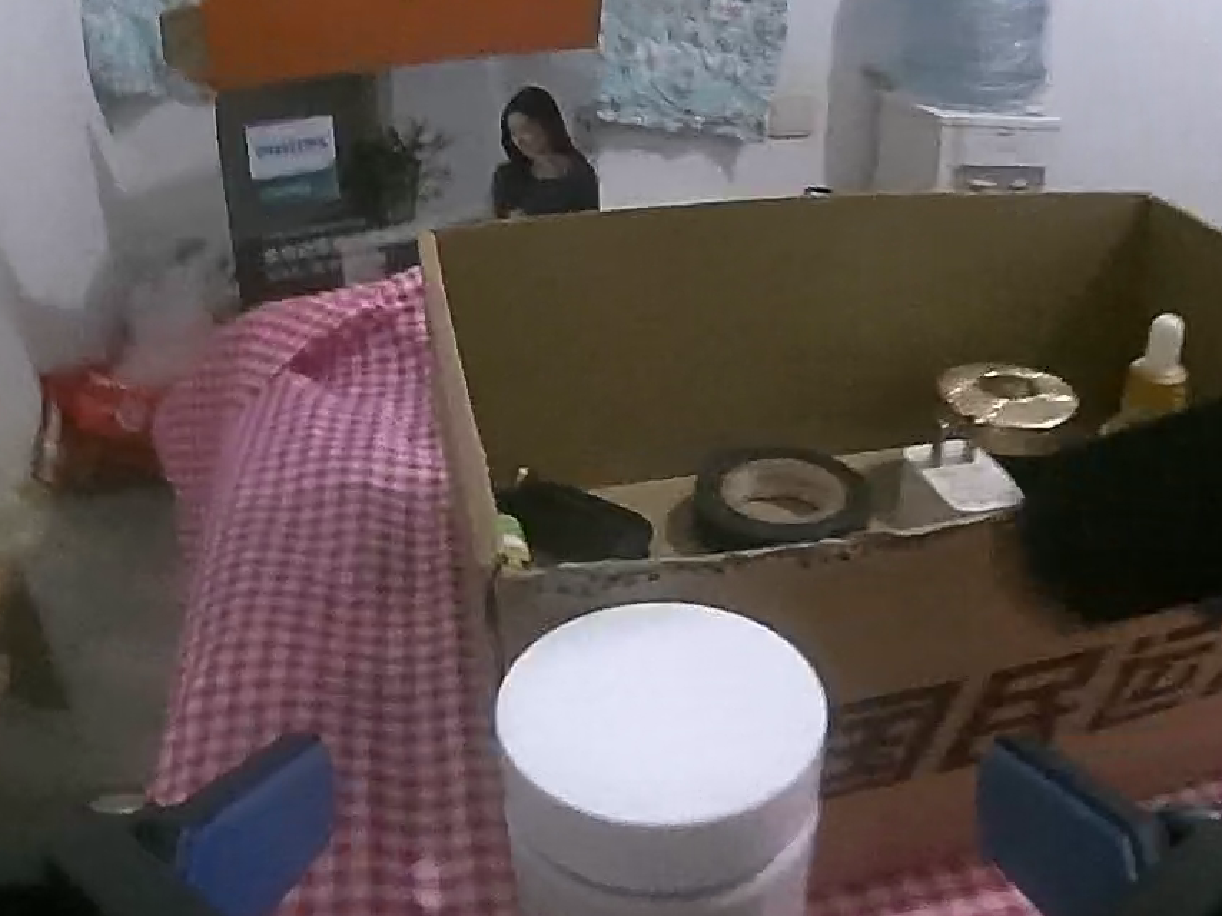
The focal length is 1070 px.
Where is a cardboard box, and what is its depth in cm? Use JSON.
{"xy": [613, 349], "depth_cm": 39.8}
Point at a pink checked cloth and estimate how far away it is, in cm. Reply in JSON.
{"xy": [389, 684], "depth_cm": 32.8}
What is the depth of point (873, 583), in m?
0.199
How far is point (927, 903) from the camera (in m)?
0.244
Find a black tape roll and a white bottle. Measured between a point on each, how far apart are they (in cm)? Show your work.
Black tape roll: at (756, 497), depth ≈ 40.3 cm
White bottle: at (660, 736), depth ≈ 14.6 cm
Difference across the image ≈ 4.8 cm
Depth difference = 40.3 - 14.6 = 25.7 cm
Straight-line distance = √(difference across the image² + depth difference²) = √(4.8² + 25.7²) = 26.1 cm
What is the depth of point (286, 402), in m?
0.472
